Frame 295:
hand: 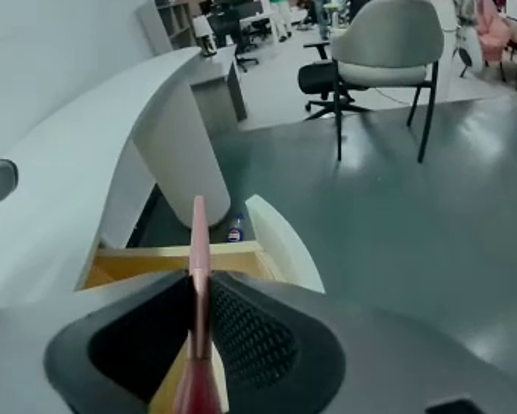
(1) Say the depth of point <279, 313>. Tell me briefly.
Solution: It's 8 centimetres away.
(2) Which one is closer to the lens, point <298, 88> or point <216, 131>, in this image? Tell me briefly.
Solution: Point <216, 131> is closer.
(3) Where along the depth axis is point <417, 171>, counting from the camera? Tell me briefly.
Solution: Roughly 109 centimetres from the viewpoint.
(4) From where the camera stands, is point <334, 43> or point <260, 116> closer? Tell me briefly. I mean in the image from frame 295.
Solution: That's point <334, 43>.
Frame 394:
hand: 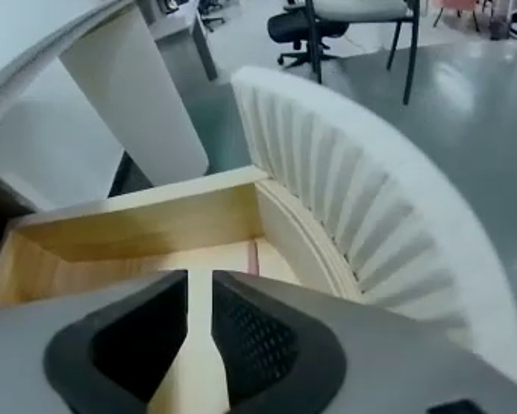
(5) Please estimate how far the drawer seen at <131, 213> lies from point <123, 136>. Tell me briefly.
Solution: Around 60 centimetres, point to point.
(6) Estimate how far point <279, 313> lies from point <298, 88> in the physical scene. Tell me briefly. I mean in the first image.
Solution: It comes to 271 centimetres.
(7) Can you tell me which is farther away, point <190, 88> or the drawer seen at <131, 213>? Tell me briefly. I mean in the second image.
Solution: Point <190, 88> is deeper.
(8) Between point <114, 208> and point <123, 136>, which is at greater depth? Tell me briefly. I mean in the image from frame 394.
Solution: It's point <123, 136>.
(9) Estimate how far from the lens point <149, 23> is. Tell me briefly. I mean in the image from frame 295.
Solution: About 103 centimetres.
